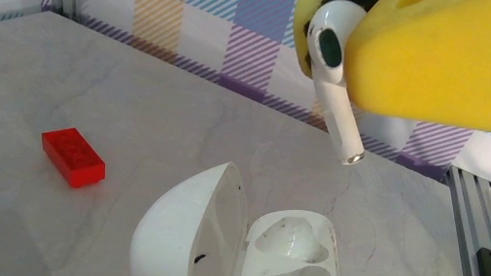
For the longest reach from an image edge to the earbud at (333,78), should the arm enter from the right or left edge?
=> Left
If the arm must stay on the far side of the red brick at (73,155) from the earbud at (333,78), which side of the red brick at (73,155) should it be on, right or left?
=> Left
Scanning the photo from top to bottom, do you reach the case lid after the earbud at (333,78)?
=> Yes
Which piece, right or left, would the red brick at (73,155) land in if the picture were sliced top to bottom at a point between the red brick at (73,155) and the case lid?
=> Left
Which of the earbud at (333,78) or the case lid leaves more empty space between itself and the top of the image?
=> The case lid
